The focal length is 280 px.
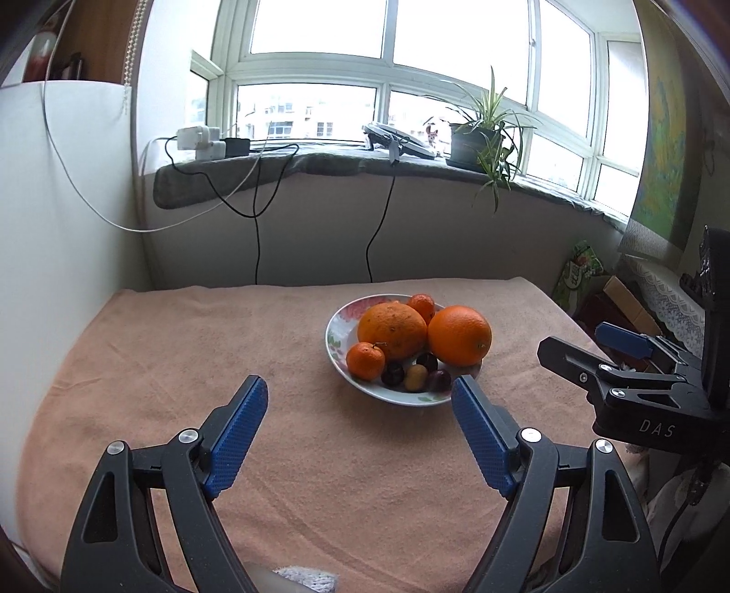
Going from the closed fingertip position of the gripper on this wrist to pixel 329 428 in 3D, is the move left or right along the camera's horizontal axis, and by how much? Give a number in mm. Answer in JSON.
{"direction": "left", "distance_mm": 27}

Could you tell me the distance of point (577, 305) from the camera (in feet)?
2.319

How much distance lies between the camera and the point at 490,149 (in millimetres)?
445

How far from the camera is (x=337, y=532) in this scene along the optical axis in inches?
5.99

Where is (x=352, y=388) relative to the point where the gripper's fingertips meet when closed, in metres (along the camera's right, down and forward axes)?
(-0.007, 0.052, 0.146)

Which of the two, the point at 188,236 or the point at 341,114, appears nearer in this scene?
the point at 188,236

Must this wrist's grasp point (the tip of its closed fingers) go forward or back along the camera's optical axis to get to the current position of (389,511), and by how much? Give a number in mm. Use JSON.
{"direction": "forward", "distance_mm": 39}

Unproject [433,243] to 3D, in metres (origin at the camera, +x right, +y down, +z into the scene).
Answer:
(0.163, -0.132, 0.597)

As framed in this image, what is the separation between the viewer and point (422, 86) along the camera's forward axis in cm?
98.5

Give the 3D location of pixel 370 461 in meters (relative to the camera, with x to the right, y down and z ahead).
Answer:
(0.009, 0.131, 0.207)

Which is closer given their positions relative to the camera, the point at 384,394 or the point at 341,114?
the point at 384,394

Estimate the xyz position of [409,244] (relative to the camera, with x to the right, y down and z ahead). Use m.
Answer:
(0.107, -0.126, 0.585)

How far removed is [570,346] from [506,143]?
814 millimetres

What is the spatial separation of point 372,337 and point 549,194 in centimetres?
67.7

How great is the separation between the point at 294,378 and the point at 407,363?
12.1cm

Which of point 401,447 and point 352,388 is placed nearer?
point 401,447

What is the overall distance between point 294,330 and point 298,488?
0.201 m

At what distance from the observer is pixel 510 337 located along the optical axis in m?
0.364

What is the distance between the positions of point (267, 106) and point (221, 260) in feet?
3.005

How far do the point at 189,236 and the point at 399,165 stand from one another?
1.452 feet

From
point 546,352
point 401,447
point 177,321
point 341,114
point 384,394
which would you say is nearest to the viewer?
point 546,352

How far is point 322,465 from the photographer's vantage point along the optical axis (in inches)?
7.91

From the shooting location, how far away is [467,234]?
606 millimetres

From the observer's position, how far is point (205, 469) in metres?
0.061

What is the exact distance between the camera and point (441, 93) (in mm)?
1015

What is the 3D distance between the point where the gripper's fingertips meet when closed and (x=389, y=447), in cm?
12.8

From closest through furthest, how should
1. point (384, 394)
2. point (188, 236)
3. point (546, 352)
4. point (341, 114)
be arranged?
point (546, 352)
point (384, 394)
point (188, 236)
point (341, 114)
